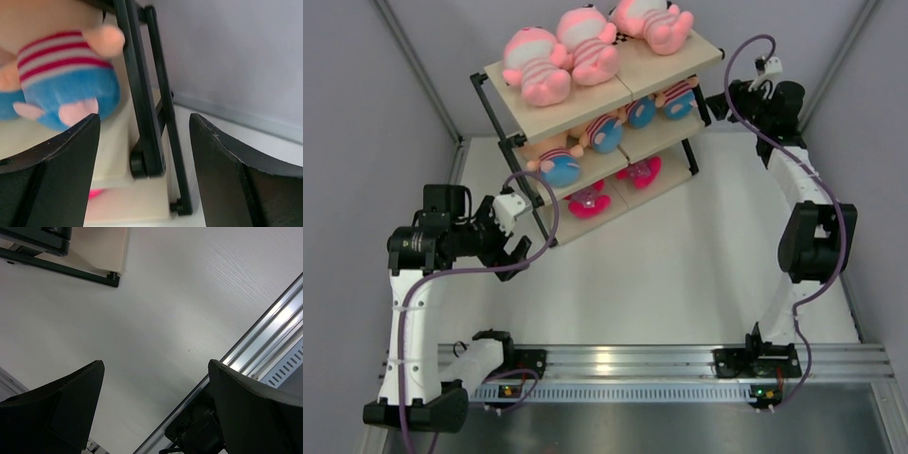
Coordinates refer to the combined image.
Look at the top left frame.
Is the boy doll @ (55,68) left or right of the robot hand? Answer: left
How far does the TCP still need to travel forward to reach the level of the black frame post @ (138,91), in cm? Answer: ~2.8 cm
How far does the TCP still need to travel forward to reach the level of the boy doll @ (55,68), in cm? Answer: ~4.0 cm
